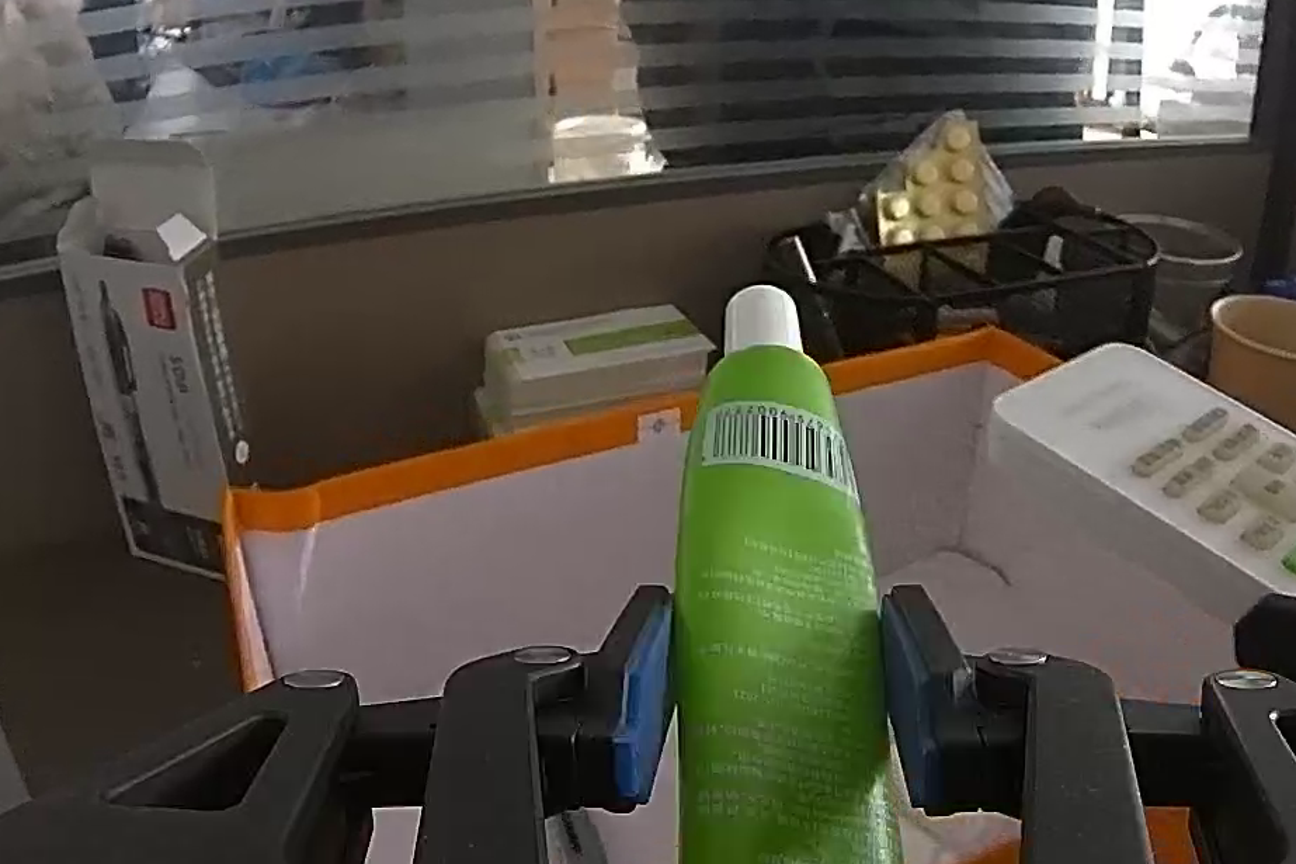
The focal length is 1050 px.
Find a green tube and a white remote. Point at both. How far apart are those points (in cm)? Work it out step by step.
Green tube: pixel (782, 714), depth ≈ 13.0 cm
White remote: pixel (1173, 474), depth ≈ 19.3 cm
Gap across the image ≈ 7.8 cm
Depth gap = 19.3 − 13.0 = 6.3 cm
Total distance = √(gap across the image² + depth gap²) = √(7.8² + 6.3²) = 10.0 cm
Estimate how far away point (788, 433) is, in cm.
17.3
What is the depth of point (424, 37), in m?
0.413
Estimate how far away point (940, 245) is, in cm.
51.8
